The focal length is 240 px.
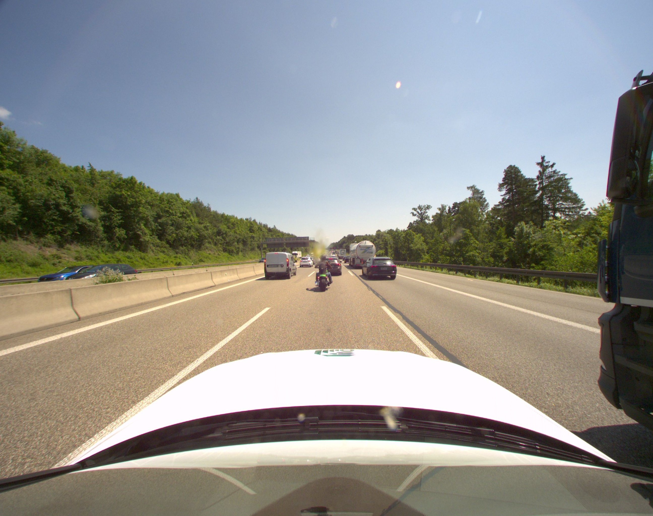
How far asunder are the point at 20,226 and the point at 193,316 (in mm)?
40118

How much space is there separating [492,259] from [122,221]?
60.5m

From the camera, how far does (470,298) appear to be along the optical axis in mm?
8500

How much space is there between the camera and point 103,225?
3957 centimetres

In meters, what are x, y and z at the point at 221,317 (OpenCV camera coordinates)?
(-2.85, 1.56, 6.37)

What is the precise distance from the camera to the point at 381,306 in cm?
740

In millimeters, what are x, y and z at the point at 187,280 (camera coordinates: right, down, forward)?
(-6501, 1075, 11058)

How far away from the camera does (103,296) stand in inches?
279

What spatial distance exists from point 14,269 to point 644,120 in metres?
40.6

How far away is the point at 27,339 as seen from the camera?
482 centimetres

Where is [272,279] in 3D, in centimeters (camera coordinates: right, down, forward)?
(-398, 157, 1676)

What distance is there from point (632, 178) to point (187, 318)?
7.56m

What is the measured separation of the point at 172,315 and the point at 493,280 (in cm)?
1613

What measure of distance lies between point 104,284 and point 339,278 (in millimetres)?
12438

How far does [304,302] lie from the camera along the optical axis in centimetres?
824

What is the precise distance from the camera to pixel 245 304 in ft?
26.7

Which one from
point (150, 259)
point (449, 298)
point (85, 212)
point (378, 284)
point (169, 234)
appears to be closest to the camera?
point (449, 298)

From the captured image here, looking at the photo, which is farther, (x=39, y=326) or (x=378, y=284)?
(x=378, y=284)

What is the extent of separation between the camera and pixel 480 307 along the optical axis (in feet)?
23.0

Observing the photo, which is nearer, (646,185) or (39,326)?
(646,185)

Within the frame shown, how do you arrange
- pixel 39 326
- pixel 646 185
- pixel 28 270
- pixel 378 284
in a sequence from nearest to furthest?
pixel 646 185 → pixel 39 326 → pixel 378 284 → pixel 28 270

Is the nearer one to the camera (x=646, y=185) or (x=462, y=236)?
(x=646, y=185)

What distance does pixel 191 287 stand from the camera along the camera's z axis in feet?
37.0
